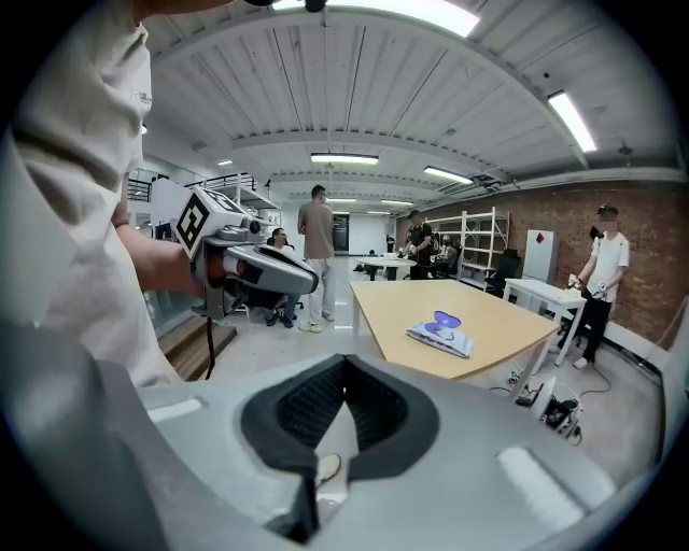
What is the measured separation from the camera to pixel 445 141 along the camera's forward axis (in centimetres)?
213.1

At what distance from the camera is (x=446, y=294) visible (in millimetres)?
1034

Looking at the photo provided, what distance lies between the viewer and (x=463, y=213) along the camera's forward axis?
3.757 meters

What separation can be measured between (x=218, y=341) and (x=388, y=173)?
198.04 inches

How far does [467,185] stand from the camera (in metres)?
3.457

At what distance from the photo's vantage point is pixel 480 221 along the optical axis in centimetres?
375.0

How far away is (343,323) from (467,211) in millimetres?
5188

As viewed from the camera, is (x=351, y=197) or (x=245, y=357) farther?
(x=351, y=197)

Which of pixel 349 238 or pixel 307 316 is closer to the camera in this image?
pixel 307 316

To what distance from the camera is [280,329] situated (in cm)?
195.3

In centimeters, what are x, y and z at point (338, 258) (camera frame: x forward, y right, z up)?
(599.8, -29.5, 57.4)

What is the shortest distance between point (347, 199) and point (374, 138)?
2986mm

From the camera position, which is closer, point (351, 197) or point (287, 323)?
point (287, 323)

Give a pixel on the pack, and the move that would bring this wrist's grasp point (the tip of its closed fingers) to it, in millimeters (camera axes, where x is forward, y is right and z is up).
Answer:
[443,337], offset (376, 335, -162)

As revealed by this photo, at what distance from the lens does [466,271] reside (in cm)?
431.6

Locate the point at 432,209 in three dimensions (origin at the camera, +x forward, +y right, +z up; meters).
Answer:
(5.915, 3.501, 2.655)

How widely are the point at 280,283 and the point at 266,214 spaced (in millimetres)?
4306

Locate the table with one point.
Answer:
[500, 339]

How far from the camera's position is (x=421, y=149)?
2.330 meters
